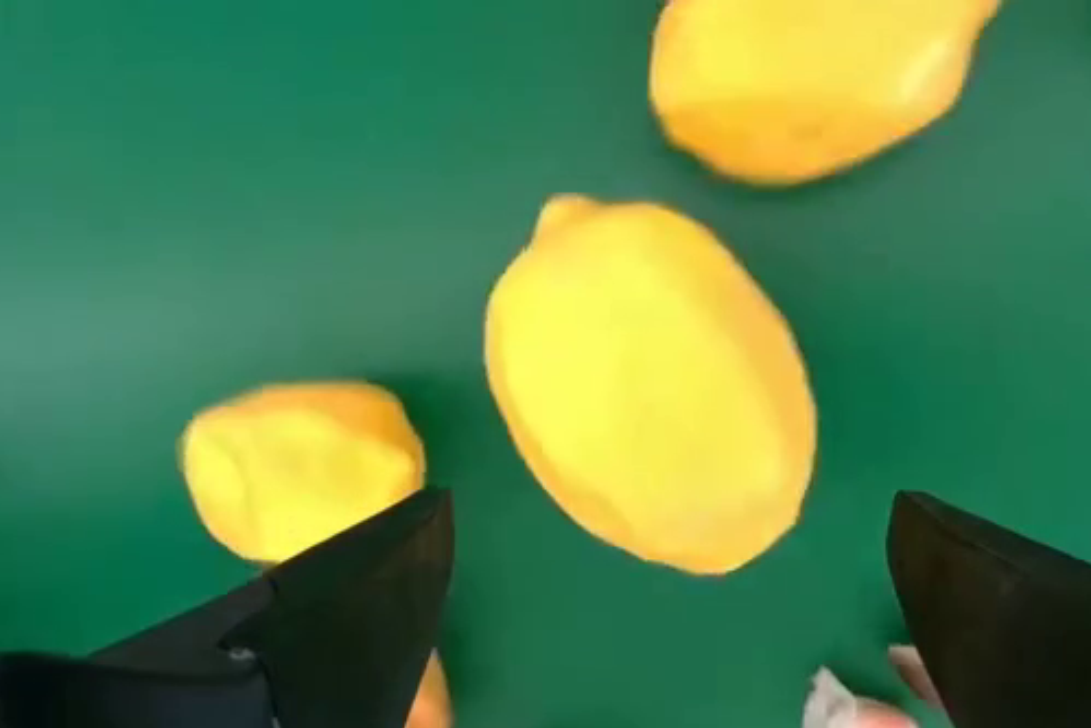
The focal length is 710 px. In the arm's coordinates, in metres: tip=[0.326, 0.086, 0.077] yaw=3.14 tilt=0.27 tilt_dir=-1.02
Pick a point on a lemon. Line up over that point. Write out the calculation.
Lemon: at (648, 388)
Where the gripper would land: (659, 475)
Offset right in the image ≈ -0.002 m
Offset up in the image ≈ 0.018 m
Image right, in the arm's axes = (cos(yaw), sin(yaw)) = (cos(3.14), sin(3.14)) = (-1.000, 0.002)
Image up, in the arm's axes = (-sin(yaw), cos(yaw)) = (-0.002, -1.000)
Move = offset right * image right + offset up * image up = -0.002 * (-1.000, 0.002) + 0.018 * (-0.002, -1.000) = (0.002, -0.018) m
Target = tip + move = (0.326, 0.086) + (0.002, -0.018) = (0.328, 0.068) m
Distance to move = sqrt(0.002^2 + (-0.018)^2) = 0.018 m
Lined up before moving (within 0.02 m)? 0.018 < 0.02, so yes
